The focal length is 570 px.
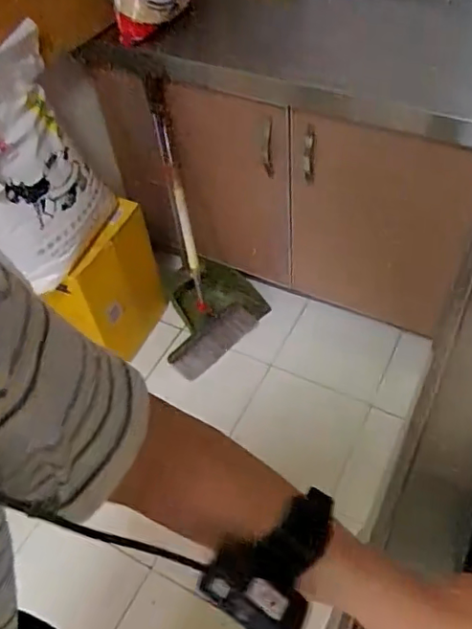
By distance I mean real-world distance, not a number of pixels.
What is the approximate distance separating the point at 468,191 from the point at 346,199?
29.9 cm

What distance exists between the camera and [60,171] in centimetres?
125.0

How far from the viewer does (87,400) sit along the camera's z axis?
0.326 meters

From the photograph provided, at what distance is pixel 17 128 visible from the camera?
3.897 feet

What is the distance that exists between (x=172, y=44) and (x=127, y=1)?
13.9cm

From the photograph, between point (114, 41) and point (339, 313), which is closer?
point (114, 41)

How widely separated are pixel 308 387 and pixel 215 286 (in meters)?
0.436

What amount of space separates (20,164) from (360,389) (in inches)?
39.58

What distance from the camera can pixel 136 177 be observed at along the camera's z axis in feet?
5.259

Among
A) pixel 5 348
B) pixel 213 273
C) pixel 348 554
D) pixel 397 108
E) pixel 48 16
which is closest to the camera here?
pixel 5 348

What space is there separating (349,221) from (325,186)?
0.114m

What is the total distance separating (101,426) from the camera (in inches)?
13.35

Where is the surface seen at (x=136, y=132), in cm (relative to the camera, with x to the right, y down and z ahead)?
(-25.8, -47.1, 145.9)

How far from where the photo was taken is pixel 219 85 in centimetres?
127.9

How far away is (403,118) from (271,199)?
422mm

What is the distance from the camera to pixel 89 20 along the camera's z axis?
4.302 feet

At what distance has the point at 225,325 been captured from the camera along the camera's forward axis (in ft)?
5.598

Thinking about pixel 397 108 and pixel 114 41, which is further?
pixel 114 41

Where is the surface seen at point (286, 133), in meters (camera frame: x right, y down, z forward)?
(0.117, -0.416, 1.280)

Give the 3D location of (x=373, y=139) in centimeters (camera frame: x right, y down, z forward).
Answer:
(29.8, -37.9, 119.5)

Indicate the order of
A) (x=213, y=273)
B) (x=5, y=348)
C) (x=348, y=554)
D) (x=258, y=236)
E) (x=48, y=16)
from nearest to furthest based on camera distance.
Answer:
(x=5, y=348) → (x=348, y=554) → (x=48, y=16) → (x=258, y=236) → (x=213, y=273)

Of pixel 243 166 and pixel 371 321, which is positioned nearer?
pixel 243 166

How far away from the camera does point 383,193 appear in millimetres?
1301
